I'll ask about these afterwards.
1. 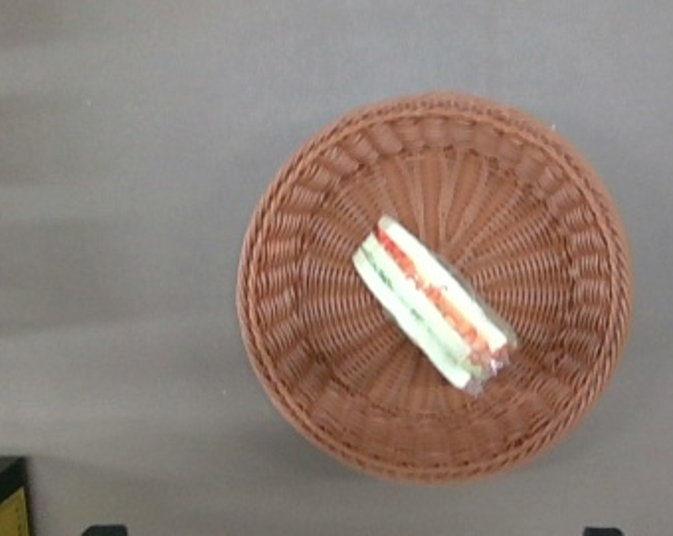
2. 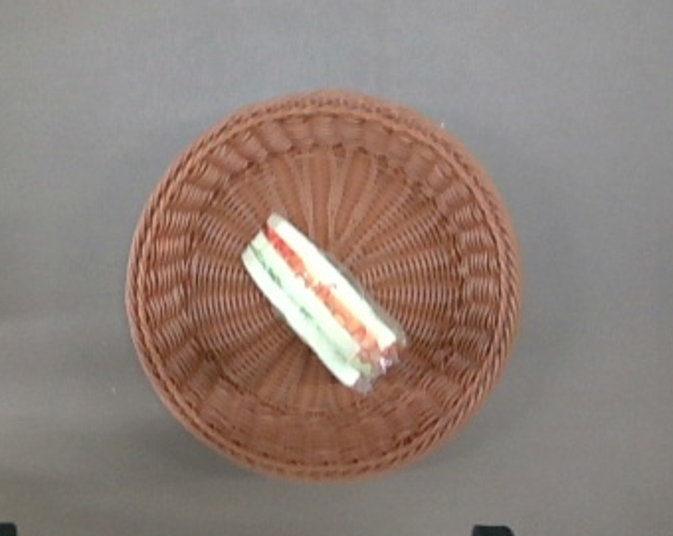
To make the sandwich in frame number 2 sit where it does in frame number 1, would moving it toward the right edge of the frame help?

yes

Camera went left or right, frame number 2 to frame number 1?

left

